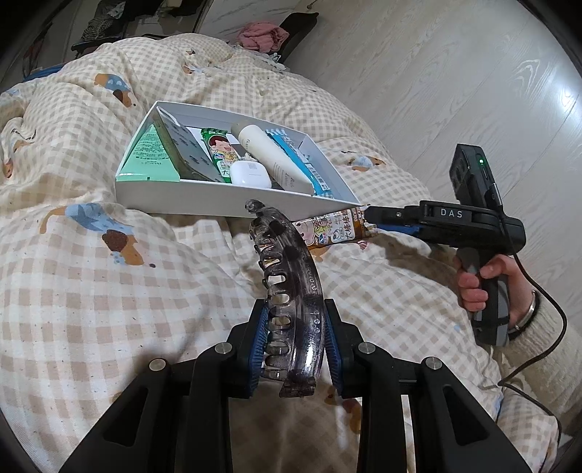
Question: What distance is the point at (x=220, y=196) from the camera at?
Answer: roughly 0.186 m

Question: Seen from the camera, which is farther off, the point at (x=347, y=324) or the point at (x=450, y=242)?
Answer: the point at (x=450, y=242)

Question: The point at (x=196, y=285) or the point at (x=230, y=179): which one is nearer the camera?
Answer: the point at (x=196, y=285)

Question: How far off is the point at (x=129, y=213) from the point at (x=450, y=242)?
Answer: roughly 0.301 m

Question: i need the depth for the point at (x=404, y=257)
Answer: roughly 0.235 m

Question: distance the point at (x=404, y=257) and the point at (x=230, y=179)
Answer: roughly 0.216 m

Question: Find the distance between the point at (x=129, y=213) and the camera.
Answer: roughly 0.133 m

